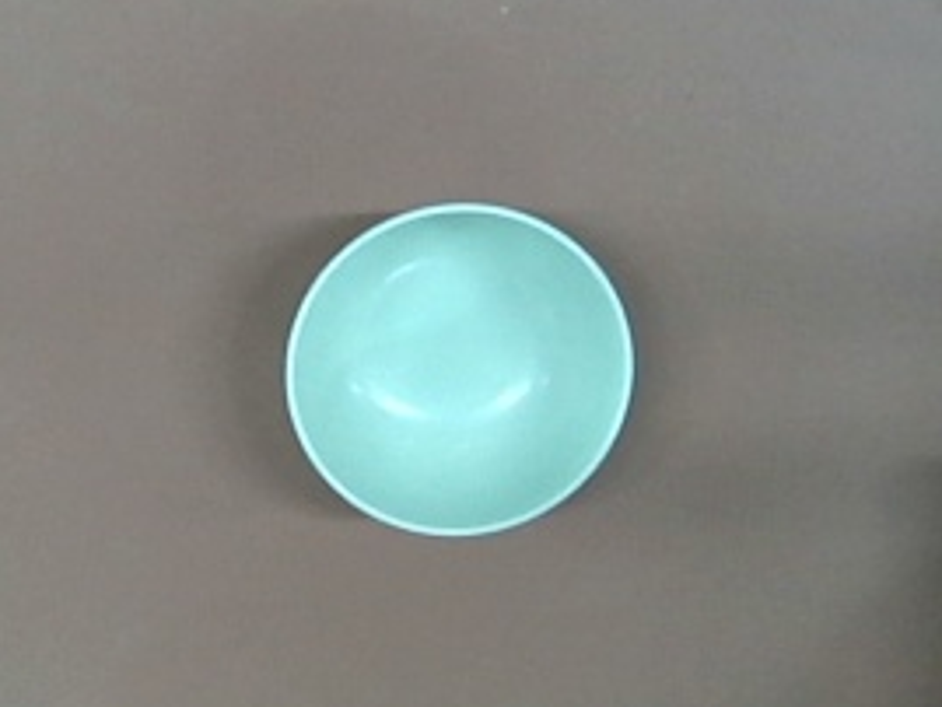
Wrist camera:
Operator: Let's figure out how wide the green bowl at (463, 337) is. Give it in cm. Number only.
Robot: 13.7
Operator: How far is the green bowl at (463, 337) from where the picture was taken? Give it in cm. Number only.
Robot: 57.2
